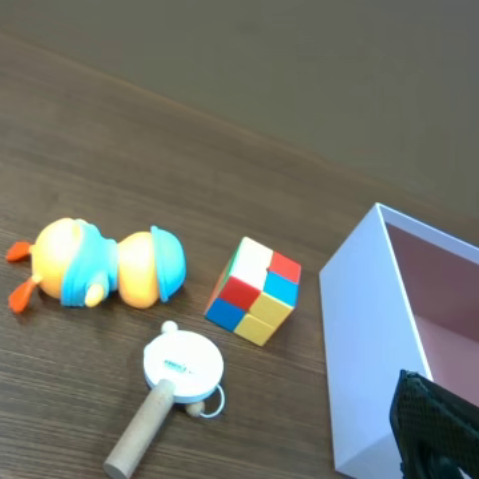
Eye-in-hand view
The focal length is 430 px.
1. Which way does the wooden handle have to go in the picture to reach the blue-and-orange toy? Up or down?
up
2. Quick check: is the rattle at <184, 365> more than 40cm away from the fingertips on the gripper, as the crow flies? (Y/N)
N
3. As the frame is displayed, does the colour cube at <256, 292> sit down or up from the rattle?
up
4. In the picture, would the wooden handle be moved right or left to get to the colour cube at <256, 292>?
right
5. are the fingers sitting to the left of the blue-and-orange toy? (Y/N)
N
